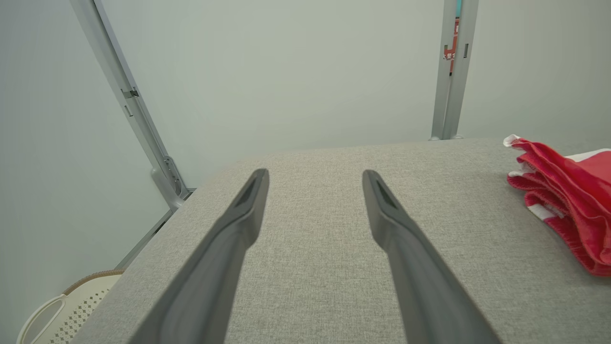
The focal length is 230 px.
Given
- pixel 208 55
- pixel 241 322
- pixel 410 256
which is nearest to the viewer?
pixel 410 256

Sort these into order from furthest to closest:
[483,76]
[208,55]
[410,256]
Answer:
[208,55] → [483,76] → [410,256]

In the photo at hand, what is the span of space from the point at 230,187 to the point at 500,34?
0.74m

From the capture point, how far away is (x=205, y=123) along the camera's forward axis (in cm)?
82.5

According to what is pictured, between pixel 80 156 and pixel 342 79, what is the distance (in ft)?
2.38

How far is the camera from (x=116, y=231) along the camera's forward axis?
0.66 m

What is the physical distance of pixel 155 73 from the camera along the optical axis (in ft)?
2.48

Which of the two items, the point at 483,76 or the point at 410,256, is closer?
the point at 410,256

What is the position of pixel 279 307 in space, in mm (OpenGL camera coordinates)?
(-24, -130, -208)

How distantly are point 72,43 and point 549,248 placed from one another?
3.177ft

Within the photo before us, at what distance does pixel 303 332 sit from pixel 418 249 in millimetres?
169

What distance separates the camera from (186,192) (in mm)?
982

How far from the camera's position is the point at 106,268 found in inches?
24.48

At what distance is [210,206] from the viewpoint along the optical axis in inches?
14.51

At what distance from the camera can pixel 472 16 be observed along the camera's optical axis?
22.11 inches

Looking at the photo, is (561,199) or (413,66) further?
(413,66)

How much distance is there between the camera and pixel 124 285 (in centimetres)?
26.9

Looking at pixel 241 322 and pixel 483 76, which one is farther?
pixel 483 76

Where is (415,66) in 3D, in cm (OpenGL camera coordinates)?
(30.2, 26.7, -63.9)

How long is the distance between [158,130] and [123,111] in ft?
0.55

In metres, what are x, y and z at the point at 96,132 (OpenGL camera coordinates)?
(-0.568, 0.085, -0.618)

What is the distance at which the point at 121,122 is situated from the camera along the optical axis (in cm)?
69.4

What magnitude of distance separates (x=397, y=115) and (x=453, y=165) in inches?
15.81
